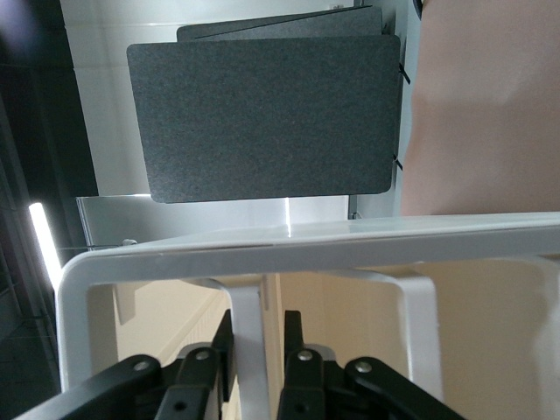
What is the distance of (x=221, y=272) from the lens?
5.22 inches

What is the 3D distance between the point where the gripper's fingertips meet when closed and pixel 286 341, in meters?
0.04

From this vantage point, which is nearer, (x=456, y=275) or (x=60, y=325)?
(x=60, y=325)

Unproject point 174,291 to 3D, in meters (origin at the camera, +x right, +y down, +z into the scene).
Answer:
(-0.070, 0.051, 0.220)

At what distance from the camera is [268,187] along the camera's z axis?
265.8 centimetres

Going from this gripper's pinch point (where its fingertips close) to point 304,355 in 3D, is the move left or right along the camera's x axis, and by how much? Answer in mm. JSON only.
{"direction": "right", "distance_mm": 18}

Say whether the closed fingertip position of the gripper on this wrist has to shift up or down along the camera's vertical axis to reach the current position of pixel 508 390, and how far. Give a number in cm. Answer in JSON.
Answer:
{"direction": "down", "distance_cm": 3.2}

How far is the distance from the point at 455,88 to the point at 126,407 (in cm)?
43.2

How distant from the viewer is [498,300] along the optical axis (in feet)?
0.57

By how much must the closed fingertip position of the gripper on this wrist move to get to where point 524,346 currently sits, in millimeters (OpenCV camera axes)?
(131, 4, 4)

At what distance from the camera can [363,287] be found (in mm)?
300

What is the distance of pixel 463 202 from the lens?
0.38 m

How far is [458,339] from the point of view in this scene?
19.1 cm

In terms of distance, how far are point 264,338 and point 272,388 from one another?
0.068 ft

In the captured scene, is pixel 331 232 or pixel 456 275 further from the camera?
pixel 456 275

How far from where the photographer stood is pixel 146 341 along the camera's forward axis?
175 mm

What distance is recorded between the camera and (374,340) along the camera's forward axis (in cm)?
17.5

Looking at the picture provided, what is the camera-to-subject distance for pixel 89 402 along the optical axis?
92 mm

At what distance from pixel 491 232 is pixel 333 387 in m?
0.09

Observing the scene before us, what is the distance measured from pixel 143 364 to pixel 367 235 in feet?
0.30

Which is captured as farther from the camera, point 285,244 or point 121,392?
point 285,244

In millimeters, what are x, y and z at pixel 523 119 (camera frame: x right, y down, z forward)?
(204, -80, 285)

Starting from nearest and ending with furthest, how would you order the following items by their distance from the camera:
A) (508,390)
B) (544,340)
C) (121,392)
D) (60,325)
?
(121,392)
(60,325)
(544,340)
(508,390)

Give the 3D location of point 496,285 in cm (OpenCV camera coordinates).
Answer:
(11.0, 3.7, 17.3)

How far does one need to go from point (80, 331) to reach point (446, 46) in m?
0.46

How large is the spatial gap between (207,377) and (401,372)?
8.1 centimetres

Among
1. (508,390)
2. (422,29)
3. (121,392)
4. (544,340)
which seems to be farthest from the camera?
(422,29)
